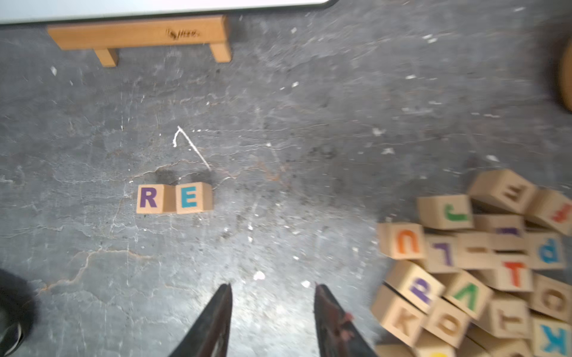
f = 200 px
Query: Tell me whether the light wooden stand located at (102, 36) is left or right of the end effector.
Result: left
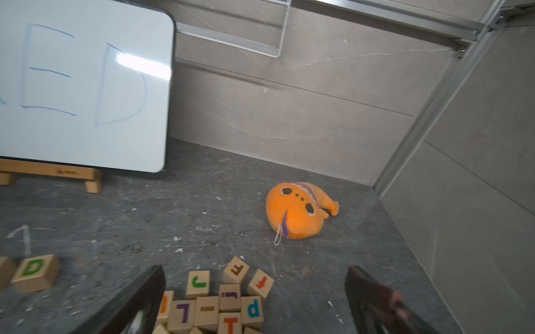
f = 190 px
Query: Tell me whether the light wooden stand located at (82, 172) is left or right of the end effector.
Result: left
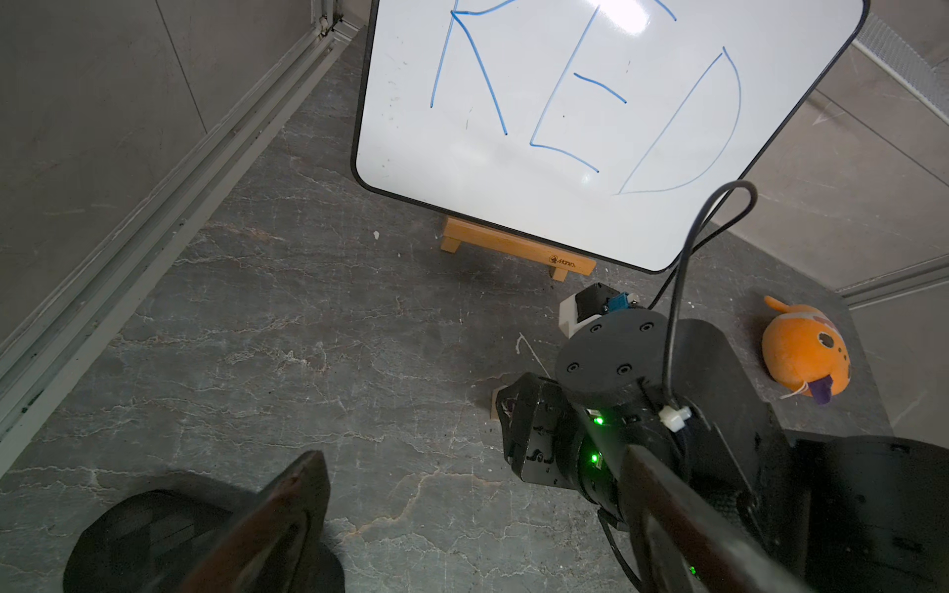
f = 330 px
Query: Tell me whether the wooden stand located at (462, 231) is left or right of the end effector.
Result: left
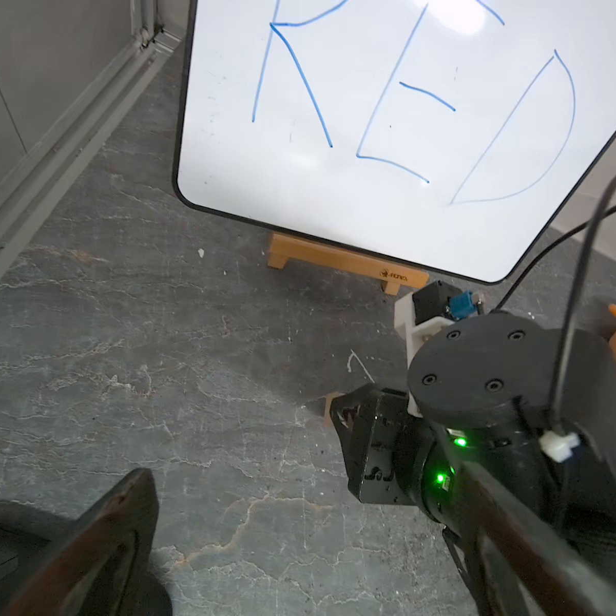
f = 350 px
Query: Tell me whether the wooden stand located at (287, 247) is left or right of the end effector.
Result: left
